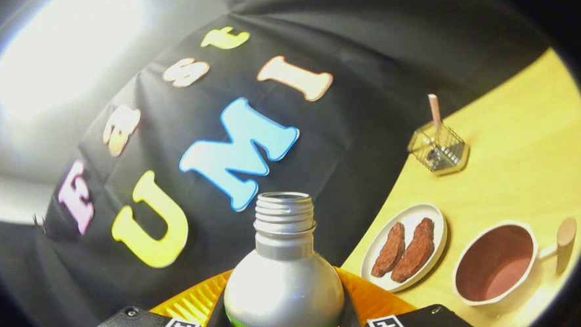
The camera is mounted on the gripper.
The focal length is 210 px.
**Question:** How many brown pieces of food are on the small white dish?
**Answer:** There are two pieces.

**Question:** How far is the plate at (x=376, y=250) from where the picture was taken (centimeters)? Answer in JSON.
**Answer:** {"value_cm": 37.4}

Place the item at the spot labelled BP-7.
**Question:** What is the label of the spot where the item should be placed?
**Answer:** The item should go to the spot labelled BP-7.

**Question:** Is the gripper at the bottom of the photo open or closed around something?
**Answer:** It is closed around a silver bottle.

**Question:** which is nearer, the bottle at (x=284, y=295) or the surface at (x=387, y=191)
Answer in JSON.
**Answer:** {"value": "bottle at (x=284, y=295)"}

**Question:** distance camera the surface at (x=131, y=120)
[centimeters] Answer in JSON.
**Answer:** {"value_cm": 72.2}

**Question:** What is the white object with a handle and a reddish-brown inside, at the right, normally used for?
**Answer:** Holding drinks

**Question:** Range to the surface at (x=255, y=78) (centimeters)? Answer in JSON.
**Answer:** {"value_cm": 78.4}

